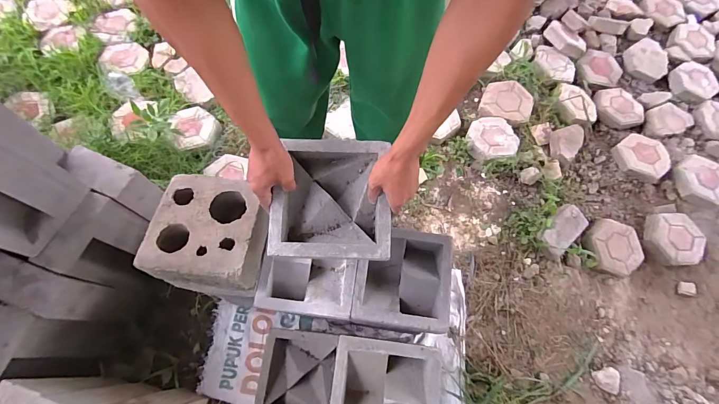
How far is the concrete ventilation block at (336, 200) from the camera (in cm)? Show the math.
Edges: (268, 210), (390, 210)
Physical size ≈ 20.8 cm
Size in the image = 390 - 268 = 122 px
Focal length ≈ 350 px
Depth = focal length · physical size / size in the image = 350 · 20.8 / 122 = 59.7 cm
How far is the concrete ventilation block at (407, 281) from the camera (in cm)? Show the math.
Edges: (400, 228), (400, 331)
Physical size ≈ 22.3 cm
Size in the image = 331 - 228 = 103 px
Depth = focal length · physical size / size in the image = 350 · 22.3 / 103 = 75.8 cm
